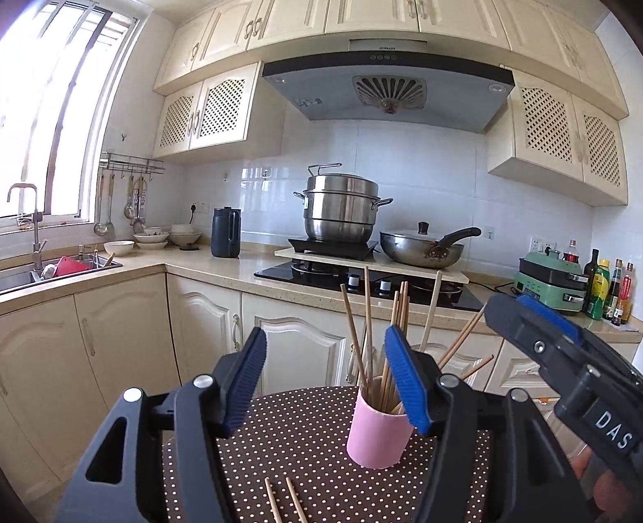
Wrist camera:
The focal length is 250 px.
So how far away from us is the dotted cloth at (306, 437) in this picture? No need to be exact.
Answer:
27 cm or so.
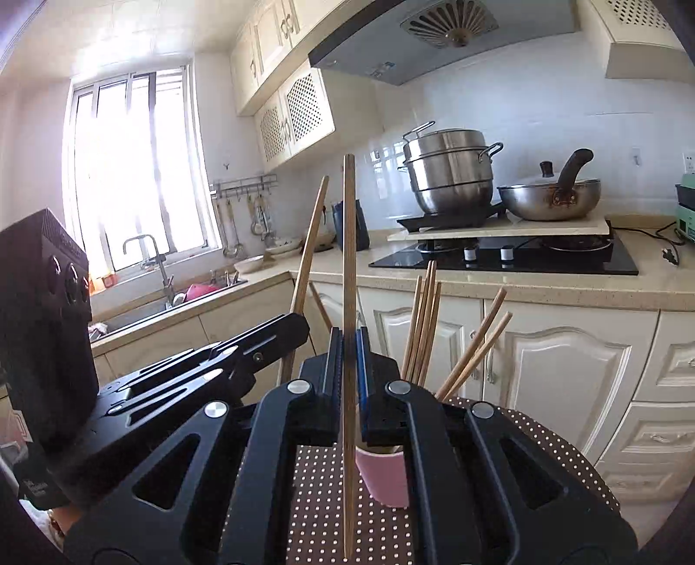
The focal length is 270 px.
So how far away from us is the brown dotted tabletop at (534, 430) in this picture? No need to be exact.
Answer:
20 cm or so.
